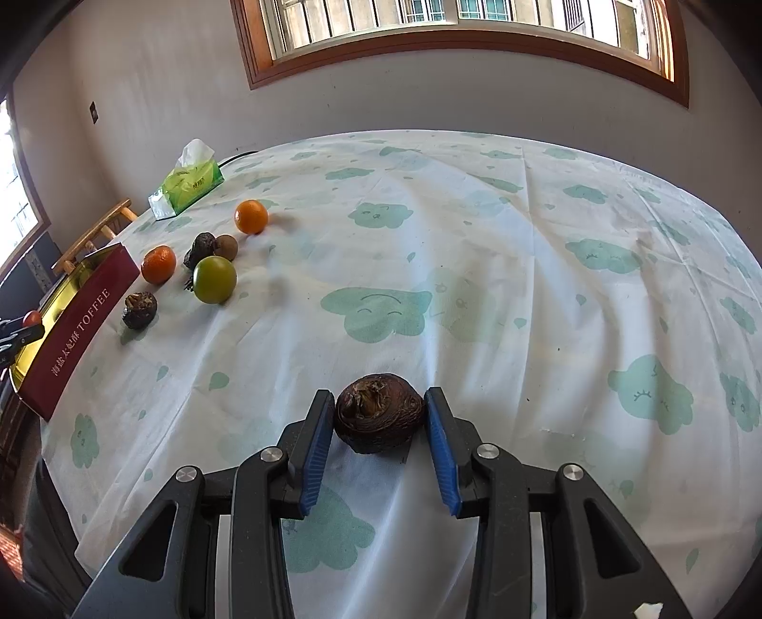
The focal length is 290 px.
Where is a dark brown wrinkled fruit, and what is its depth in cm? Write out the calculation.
Location: (379, 412)
Endpoints: (376, 453), (381, 373)
Span in pixels = sqrt((381 - 376)^2 + (453 - 373)^2) = 80 px
Real span: about 3.2 cm
Distance from the camera = focal length * real span / span in pixels = 290 * 3.2 / 80 = 11.6 cm
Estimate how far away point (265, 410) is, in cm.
13.5
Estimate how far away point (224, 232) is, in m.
0.291
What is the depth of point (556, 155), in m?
0.354
